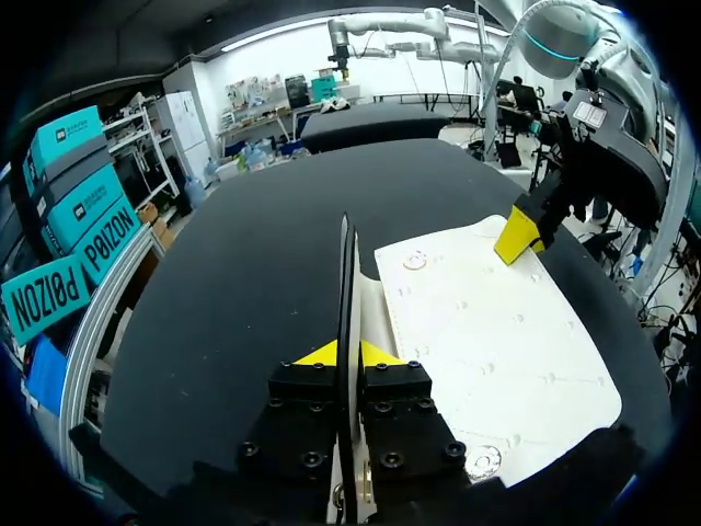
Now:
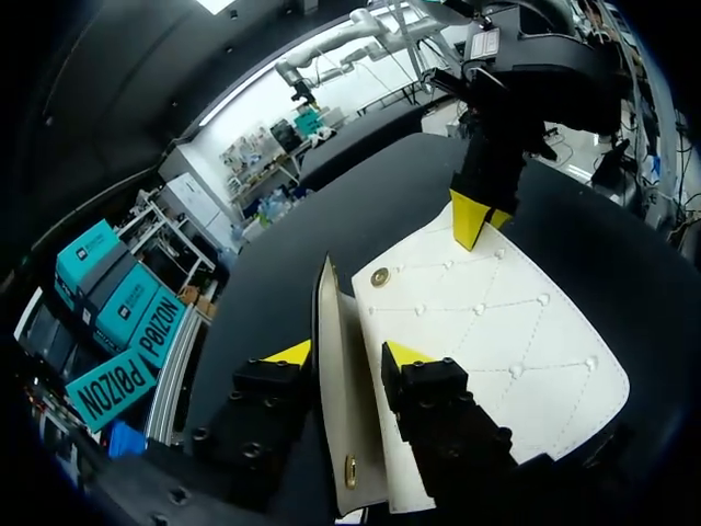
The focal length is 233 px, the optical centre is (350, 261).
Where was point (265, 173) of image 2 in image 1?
[261, 119]
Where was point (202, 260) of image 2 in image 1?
[169, 182]
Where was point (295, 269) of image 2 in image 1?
[284, 219]
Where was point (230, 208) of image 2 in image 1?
[214, 141]
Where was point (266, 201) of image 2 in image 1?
[252, 146]
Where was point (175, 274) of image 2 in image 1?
[139, 188]
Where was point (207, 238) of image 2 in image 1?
[182, 162]
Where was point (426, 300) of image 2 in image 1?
[464, 300]
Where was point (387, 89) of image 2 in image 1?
[415, 89]
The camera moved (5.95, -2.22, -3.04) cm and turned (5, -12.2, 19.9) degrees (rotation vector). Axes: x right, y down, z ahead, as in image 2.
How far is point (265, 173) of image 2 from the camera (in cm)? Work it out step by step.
Same point in image 1: (261, 119)
Lens distortion: too large to triangulate
Depth ≈ 434.5 cm
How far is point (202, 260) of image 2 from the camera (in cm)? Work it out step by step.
Same point in image 1: (169, 182)
Lens distortion: too large to triangulate
Depth ≈ 316.8 cm
